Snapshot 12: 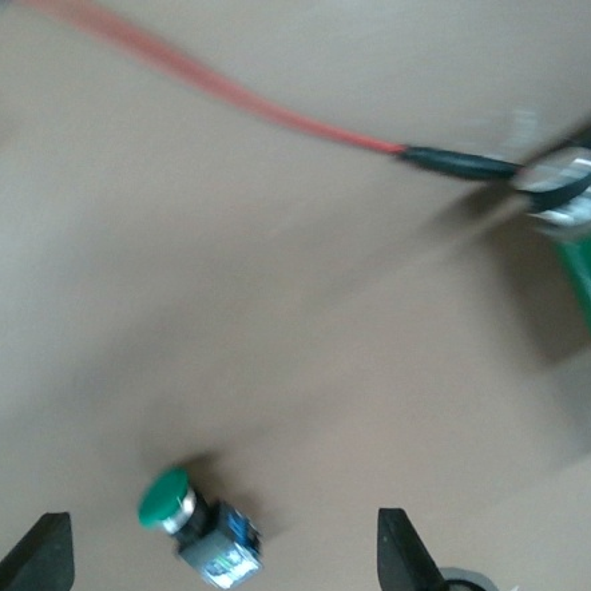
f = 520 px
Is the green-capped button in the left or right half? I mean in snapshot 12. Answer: left
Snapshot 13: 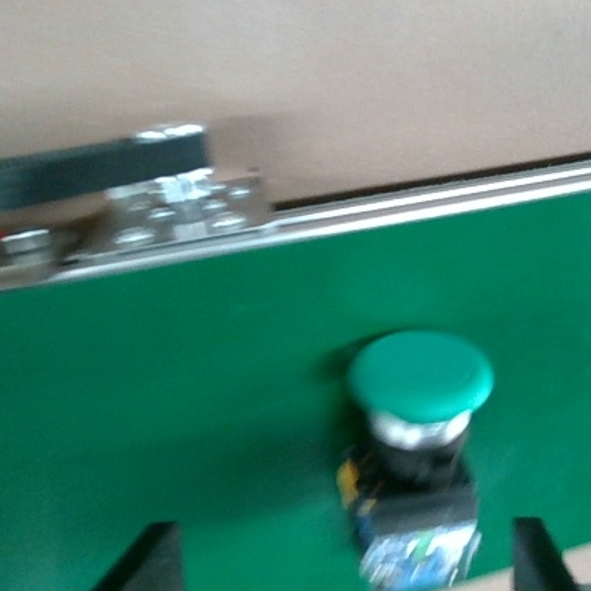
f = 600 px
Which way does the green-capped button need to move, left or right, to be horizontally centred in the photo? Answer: left
